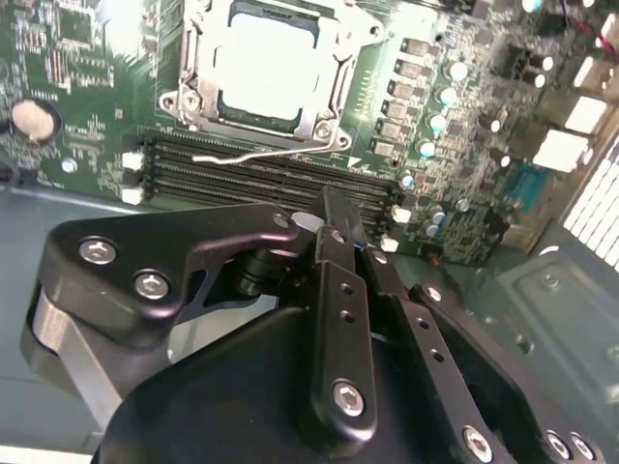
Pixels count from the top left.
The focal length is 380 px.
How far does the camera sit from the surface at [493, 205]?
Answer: 0.237m
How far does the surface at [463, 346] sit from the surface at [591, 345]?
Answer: 0.090m
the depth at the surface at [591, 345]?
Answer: 0.152m
